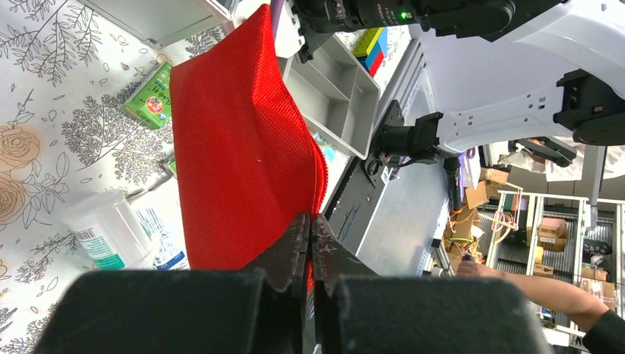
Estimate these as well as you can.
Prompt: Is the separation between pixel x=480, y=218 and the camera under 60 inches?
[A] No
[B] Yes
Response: A

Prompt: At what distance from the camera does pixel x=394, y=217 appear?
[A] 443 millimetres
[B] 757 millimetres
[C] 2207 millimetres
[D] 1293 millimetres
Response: B

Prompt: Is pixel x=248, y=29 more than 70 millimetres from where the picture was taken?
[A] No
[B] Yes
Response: B

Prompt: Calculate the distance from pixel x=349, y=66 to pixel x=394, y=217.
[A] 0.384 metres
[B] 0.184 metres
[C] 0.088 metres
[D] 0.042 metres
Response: A

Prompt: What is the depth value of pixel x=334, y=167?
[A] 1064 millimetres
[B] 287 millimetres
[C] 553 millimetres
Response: C

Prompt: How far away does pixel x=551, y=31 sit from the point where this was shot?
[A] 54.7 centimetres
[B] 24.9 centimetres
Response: B

